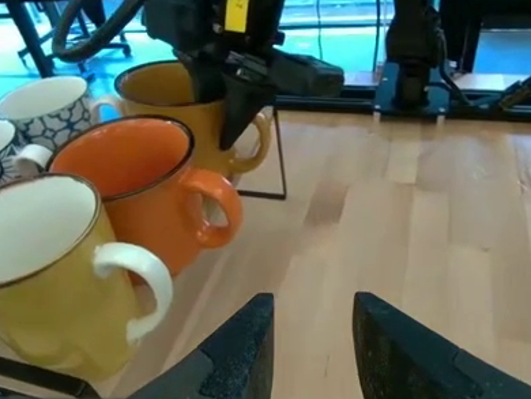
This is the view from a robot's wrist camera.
Which way, and how far, should the hand shift sideways to be centered on the handle at (117,255)?
A: right: 95 mm
B: left: 95 mm
Answer:
B
Project the fingertip-to-handle at (117,255) vector onto the approach axis: how long is it?
A: 195 mm
B: 81 mm
C: 126 mm
Answer:
C
